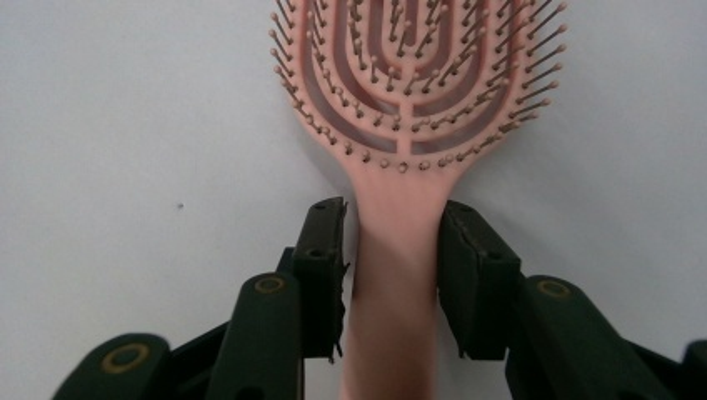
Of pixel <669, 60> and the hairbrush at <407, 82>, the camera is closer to the hairbrush at <407, 82>.
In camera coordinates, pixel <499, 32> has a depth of 0.085 m.
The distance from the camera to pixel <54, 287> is 0.120 m.
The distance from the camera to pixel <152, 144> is 0.115 m.
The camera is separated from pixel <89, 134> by 0.116 m.
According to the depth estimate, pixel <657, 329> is 0.112 m from the camera.
